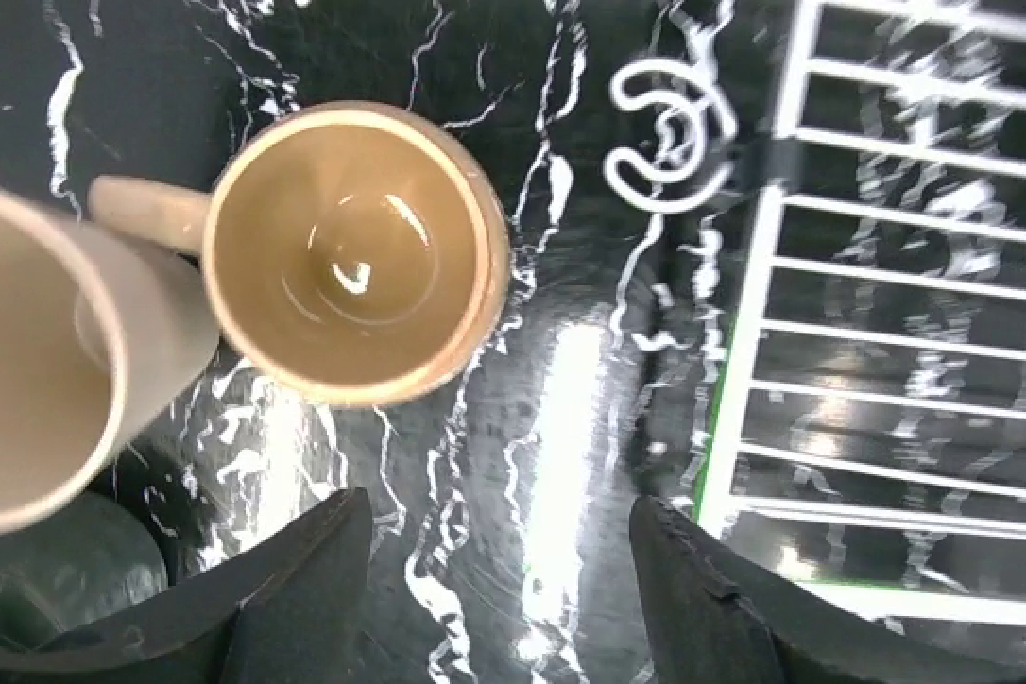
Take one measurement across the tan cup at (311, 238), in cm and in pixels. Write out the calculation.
True size ≈ 8.6 cm
Endpoints: (225, 332), (421, 120)
Size in the image = √((421 - 225)² + (332 - 120)²) = 289 px
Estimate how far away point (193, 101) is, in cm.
28.7
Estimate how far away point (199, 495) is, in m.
0.319
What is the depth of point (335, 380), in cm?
22.9
